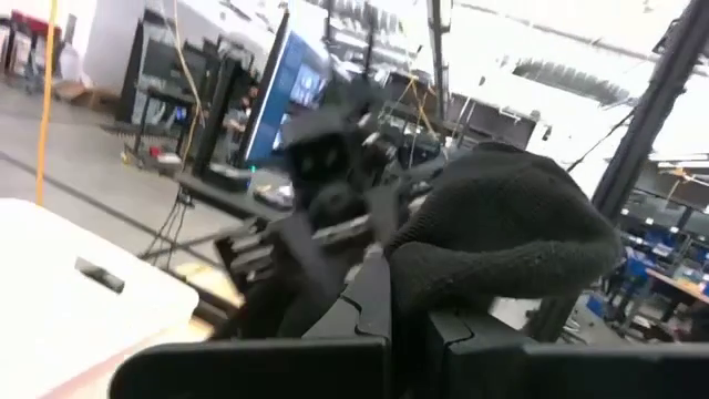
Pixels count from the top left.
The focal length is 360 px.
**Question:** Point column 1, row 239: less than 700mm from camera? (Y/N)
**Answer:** Y.

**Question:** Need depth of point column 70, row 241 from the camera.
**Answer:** Approx. 451mm.

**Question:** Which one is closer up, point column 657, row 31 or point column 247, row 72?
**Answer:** Point column 247, row 72.

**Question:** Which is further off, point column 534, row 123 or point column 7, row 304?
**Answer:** Point column 534, row 123.

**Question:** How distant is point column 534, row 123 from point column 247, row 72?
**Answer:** Approx. 4151mm.

